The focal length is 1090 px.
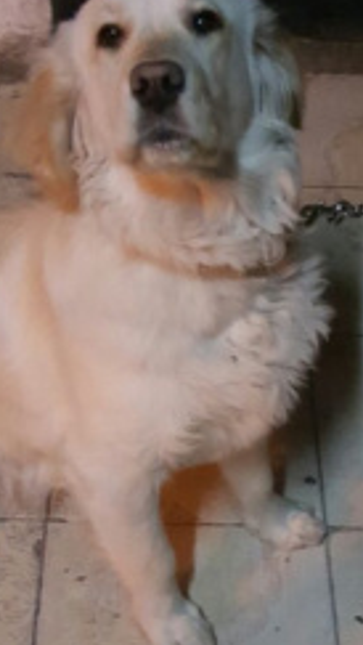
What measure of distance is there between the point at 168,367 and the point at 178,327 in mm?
53

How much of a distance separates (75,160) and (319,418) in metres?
0.81

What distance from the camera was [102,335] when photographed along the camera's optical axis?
140cm

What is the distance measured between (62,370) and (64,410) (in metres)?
0.06

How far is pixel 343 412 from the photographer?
2.03 m

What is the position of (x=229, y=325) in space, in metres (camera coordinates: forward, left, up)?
(1.44, -0.06, 0.00)

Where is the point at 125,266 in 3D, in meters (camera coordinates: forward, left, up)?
(1.41, 0.07, 0.07)

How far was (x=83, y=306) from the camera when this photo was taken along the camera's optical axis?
1.42m

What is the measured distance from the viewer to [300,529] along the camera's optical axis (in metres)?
1.78

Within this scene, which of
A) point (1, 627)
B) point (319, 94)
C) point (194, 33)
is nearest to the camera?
point (194, 33)

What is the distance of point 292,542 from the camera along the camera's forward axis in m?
1.79

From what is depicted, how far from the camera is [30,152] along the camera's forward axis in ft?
4.66

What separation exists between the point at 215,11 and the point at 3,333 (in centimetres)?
51

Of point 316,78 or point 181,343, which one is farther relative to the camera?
point 316,78

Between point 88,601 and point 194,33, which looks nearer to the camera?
point 194,33

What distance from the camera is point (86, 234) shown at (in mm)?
1432

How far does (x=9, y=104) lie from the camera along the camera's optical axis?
2.76 meters

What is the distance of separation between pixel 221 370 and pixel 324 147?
133 centimetres

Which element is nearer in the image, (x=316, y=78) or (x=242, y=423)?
(x=242, y=423)

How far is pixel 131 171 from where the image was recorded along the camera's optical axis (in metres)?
1.37

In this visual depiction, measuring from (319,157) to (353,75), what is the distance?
1.29ft

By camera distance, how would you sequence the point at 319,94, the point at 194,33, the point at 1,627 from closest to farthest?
the point at 194,33 → the point at 1,627 → the point at 319,94

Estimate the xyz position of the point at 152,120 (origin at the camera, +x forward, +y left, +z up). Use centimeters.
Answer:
(131, 3, 24)
